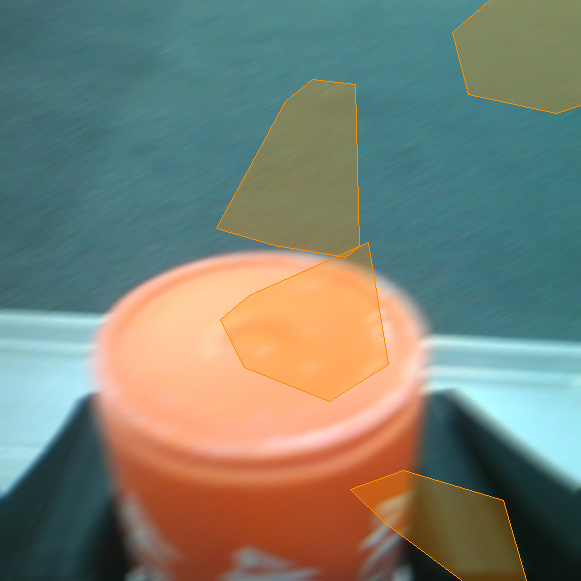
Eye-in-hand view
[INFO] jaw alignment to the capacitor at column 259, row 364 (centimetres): left: 0.0 / up: 3.3
